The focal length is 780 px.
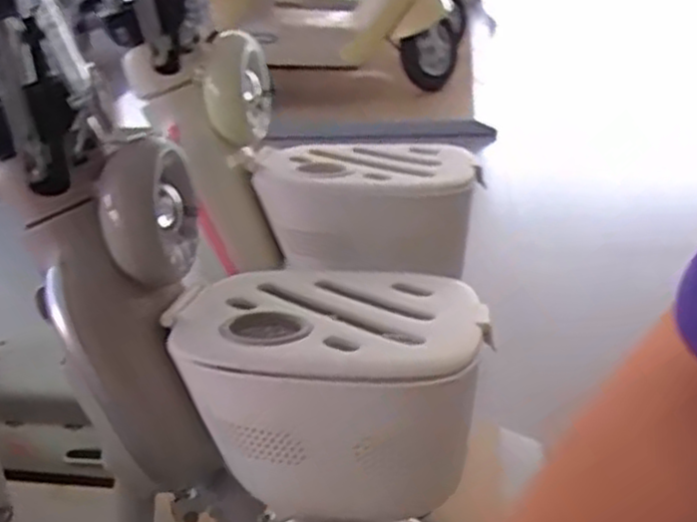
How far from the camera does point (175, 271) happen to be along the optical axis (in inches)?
32.96

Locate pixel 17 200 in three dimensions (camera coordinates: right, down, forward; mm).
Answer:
(-328, -57, 783)

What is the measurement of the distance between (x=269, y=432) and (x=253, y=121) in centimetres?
57.6

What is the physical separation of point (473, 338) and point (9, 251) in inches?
35.95

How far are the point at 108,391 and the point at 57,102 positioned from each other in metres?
0.294

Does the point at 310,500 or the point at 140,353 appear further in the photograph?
the point at 140,353

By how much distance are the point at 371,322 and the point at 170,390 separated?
0.238 m

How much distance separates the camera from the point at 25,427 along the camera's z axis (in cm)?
127.8

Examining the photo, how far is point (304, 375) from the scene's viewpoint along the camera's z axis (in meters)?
0.704

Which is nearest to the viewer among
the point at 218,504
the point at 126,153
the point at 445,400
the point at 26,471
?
the point at 445,400

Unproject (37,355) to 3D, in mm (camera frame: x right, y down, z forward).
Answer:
(-577, 176, 1424)

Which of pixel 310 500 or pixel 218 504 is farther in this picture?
pixel 218 504

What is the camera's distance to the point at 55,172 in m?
0.789

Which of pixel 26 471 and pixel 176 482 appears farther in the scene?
pixel 26 471

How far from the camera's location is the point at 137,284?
815 millimetres

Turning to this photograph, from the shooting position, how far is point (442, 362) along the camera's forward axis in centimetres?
72.2

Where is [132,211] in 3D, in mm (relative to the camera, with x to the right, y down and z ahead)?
(-216, -46, 789)

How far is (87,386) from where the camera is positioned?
0.812m

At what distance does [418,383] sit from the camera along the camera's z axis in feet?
2.270

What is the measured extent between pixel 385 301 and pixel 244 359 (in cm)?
21.6

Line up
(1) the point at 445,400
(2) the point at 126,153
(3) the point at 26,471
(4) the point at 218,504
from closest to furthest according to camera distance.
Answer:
(1) the point at 445,400 → (2) the point at 126,153 → (4) the point at 218,504 → (3) the point at 26,471

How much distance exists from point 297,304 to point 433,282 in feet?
0.560

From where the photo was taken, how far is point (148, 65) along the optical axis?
1.119 meters
